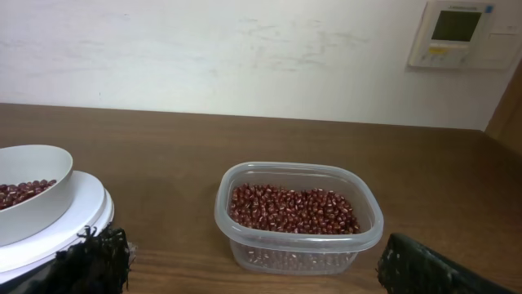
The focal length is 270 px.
To line the gripper up with the container at pixel <274, 252> in its own frame, it must move 4.6 inches down.
Along the gripper's pointing direction, the container at pixel <274, 252> lies ahead of the fingertips by 4.3 inches.
In the pointing direction, the distance still to close between the jaws and the glossy white bowl at pixel <31, 162> is 7.5 inches.
